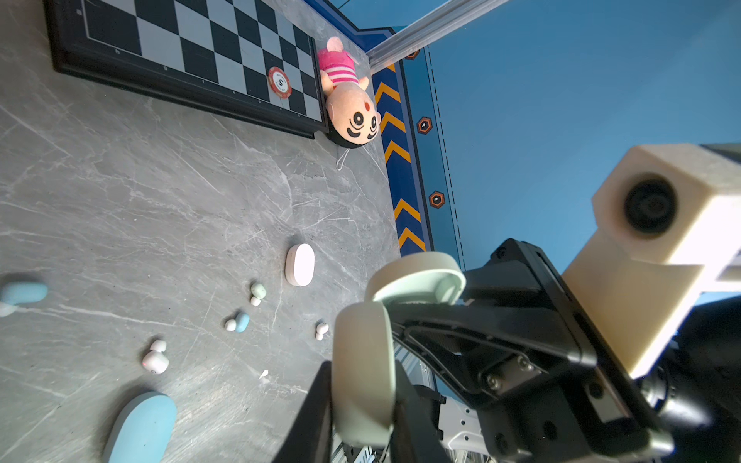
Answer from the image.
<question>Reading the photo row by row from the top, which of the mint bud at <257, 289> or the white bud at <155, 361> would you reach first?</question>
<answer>the mint bud</answer>
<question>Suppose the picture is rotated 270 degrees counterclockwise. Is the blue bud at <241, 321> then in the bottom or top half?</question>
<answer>top</answer>
